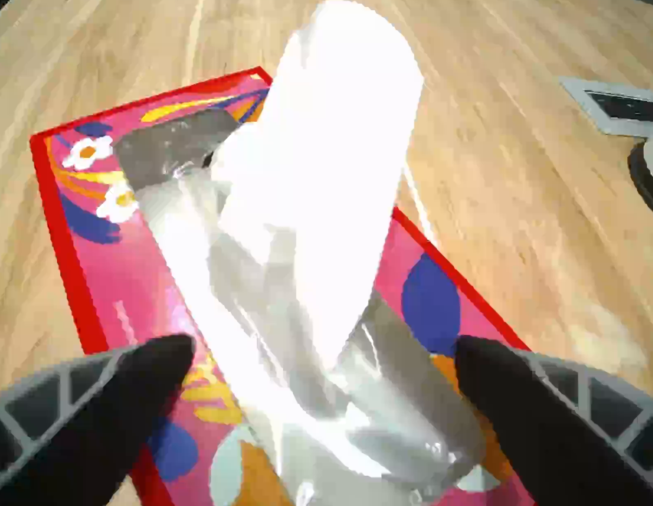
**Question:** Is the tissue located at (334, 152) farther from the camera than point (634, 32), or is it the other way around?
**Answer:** point (634, 32)

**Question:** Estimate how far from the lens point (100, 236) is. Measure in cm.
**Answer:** roughly 13.5 cm

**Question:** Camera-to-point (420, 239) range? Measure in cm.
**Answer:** roughly 14.9 cm

